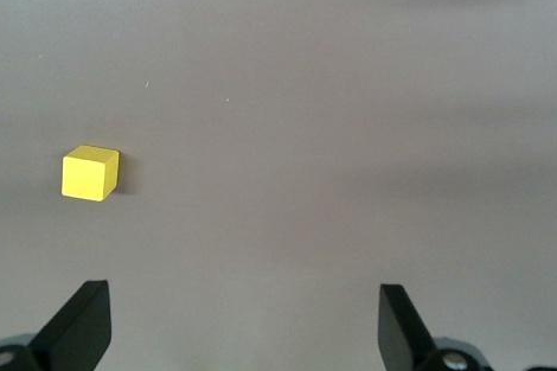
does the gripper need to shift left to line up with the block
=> yes
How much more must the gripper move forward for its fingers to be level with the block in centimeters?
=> 36.6 centimetres
